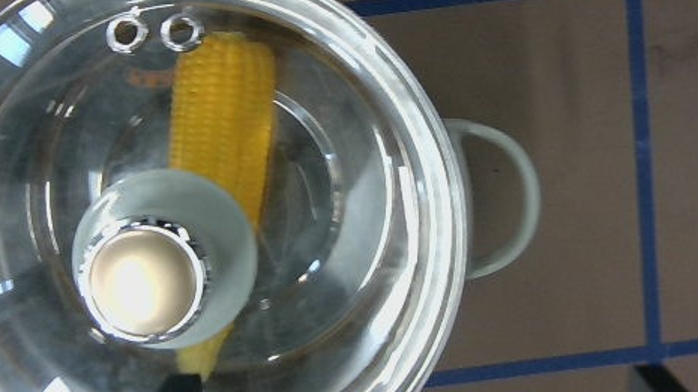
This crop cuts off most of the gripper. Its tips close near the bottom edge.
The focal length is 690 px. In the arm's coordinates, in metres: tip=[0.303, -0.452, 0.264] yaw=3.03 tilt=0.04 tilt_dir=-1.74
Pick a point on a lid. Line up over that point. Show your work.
Lid: at (32, 224)
Where the gripper would land: (380, 216)
Offset right in the image: about -0.167 m
Offset up in the image: about 0.006 m
Image right, in the arm's axes = (cos(yaw), sin(yaw)) = (cos(3.03), sin(3.03)) = (-0.994, 0.111)
Image up, in the arm's axes = (-sin(yaw), cos(yaw)) = (-0.111, -0.994)
Move = offset right * image right + offset up * image up = -0.167 * (-0.994, 0.111) + 0.006 * (-0.111, -0.994) = (0.165, -0.025) m
Goal = tip + move = (0.303, -0.452) + (0.165, -0.025) = (0.468, -0.477) m
Distance to move = sqrt(0.165^2 + (-0.025)^2) = 0.167 m
Already lined up (within 0.02 m)? 0.167 >= 0.02, so no
